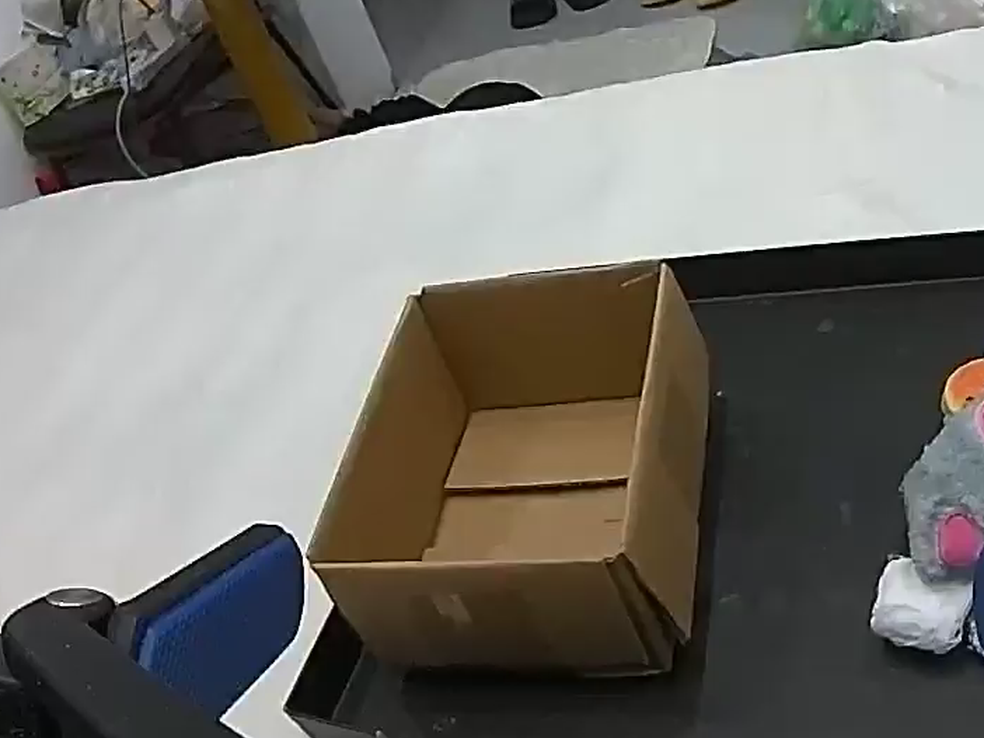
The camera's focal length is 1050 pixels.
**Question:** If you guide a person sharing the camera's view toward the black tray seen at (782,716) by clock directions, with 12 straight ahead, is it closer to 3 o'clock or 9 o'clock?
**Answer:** 3 o'clock

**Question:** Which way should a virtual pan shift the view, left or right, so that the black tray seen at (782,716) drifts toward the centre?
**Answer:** right

